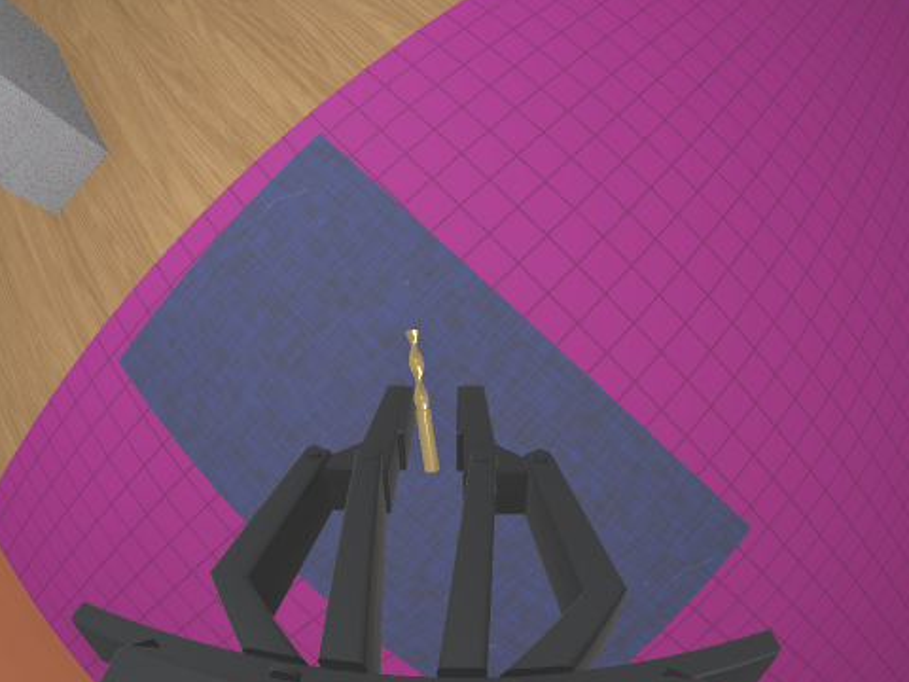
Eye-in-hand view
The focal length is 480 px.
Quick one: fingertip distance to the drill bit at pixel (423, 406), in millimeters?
83 millimeters
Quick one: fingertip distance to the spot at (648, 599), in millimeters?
199 millimeters
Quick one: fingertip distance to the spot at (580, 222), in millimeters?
152 millimeters
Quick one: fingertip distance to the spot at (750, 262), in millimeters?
224 millimeters
